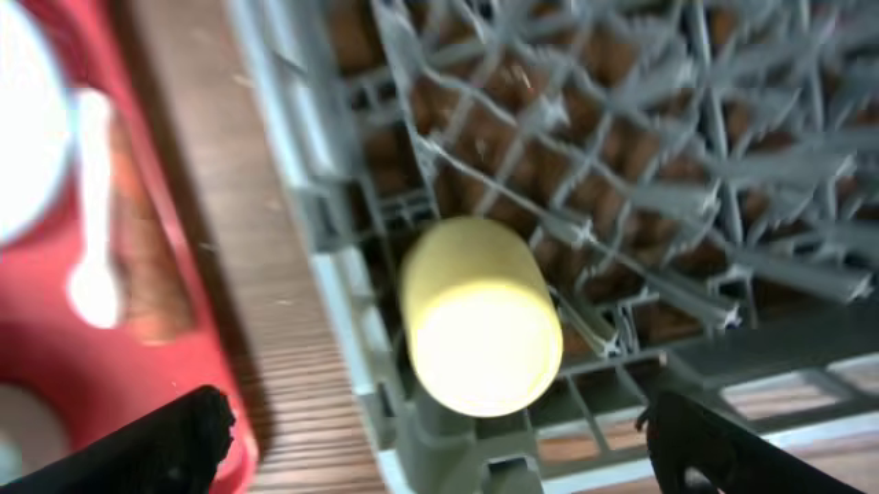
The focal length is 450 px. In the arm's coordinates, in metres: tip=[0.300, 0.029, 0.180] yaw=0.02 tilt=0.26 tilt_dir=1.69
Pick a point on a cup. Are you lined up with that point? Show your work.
Cup: pixel (481, 319)
Where the gripper would land: (440, 311)
Gap right in the image ≈ 0.015 m
Gap up in the image ≈ -0.002 m
Image right, in the arm's axes = (cos(yaw), sin(yaw)) = (cos(0.02), sin(0.02)) = (1.000, 0.020)
Image up, in the arm's axes = (-sin(yaw), cos(yaw)) = (-0.020, 1.000)
Move = gap right * image right + gap up * image up = 0.015 * (1.000, 0.020) + (-0.002) * (-0.020, 1.000) = (0.015, -0.002) m
Target = tip + move = (0.300, 0.029) + (0.015, -0.002) = (0.315, 0.027) m
Length of the move = sqrt(0.015^2 + (-0.002)^2) = 0.015 m
Lined up (within 0.02 m)? 0.015 < 0.02, so yes
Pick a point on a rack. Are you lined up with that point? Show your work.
Rack: pixel (769, 165)
Where the gripper would land: (440, 311)
Gap right in the image ≈ 0.186 m
Gap up in the image ≈ 0.055 m
Image right, in the arm's axes = (cos(yaw), sin(yaw)) = (cos(0.02), sin(0.02)) = (1.000, 0.020)
Image up, in the arm's axes = (-sin(yaw), cos(yaw)) = (-0.020, 1.000)
Move = gap right * image right + gap up * image up = 0.186 * (1.000, 0.020) + 0.055 * (-0.020, 1.000) = (0.185, 0.059) m
Target = tip + move = (0.300, 0.029) + (0.185, 0.059) = (0.485, 0.088) m
Length of the move = sqrt(0.185^2 + 0.059^2) = 0.194 m
Lined up (within 0.02 m)? 0.194 >= 0.02, so no
